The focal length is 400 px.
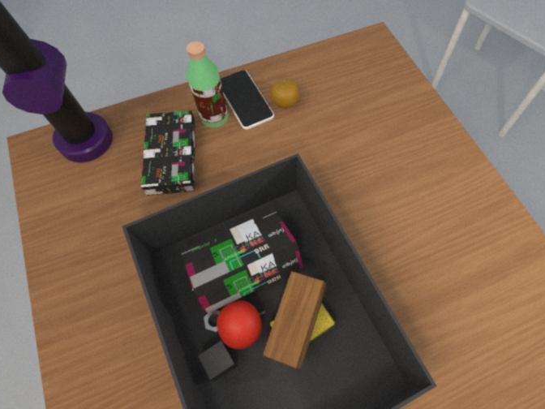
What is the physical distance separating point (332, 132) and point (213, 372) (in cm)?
50.9

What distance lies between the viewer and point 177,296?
0.695m

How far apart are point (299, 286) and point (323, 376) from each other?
15.1 centimetres

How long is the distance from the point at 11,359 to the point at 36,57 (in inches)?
47.16

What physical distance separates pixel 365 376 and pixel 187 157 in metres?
0.499

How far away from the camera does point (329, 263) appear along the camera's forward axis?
0.706 m

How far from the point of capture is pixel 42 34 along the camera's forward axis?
7.006 ft

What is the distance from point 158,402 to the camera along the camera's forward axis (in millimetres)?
626

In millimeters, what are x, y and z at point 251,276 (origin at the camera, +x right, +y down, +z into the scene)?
(-33, 112, 631)

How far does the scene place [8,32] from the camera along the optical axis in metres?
0.593

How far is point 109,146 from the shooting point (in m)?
0.837

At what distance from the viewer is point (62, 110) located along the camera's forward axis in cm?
73.0

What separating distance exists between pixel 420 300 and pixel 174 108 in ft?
2.067

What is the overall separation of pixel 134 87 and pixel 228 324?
1646 millimetres

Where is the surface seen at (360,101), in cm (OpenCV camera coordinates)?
(19.3, -22.5, 86.8)

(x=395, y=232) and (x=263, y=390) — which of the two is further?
(x=395, y=232)

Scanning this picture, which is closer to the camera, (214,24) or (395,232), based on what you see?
(395,232)

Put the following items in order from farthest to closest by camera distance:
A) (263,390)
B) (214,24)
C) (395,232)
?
(214,24)
(395,232)
(263,390)

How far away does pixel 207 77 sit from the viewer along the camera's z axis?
0.735 meters

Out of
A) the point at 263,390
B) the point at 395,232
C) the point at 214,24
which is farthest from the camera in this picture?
the point at 214,24

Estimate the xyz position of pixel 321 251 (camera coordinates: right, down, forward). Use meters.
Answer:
(0.089, 0.085, 0.716)

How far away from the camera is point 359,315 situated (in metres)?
0.662
